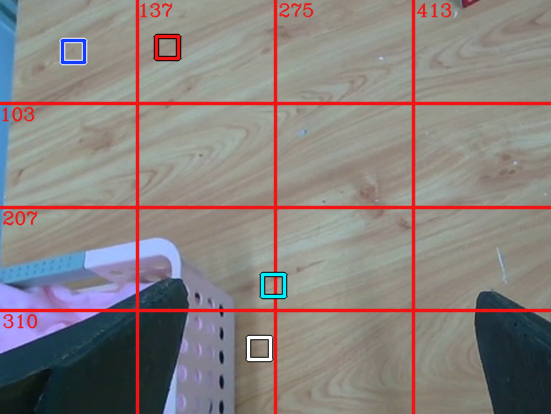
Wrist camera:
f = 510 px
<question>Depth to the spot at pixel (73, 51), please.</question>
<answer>approx. 54.2 cm</answer>
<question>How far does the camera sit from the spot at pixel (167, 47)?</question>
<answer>approx. 48.8 cm</answer>
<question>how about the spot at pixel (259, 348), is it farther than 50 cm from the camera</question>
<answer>no</answer>
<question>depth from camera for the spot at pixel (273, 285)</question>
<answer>approx. 34.5 cm</answer>
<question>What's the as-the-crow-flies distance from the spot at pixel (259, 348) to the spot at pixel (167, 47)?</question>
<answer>approx. 30.2 cm</answer>
